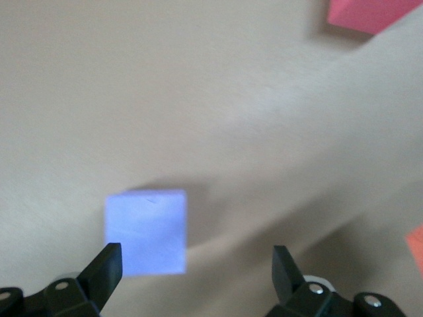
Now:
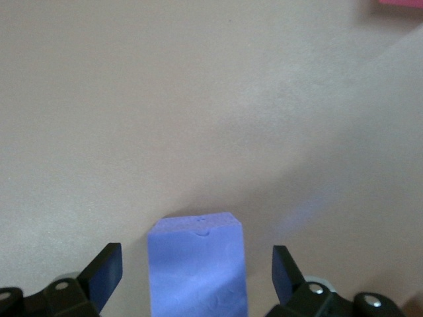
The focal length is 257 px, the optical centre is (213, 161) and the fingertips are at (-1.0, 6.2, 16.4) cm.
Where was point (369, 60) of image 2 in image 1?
[317, 71]
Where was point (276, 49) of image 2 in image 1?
[238, 54]
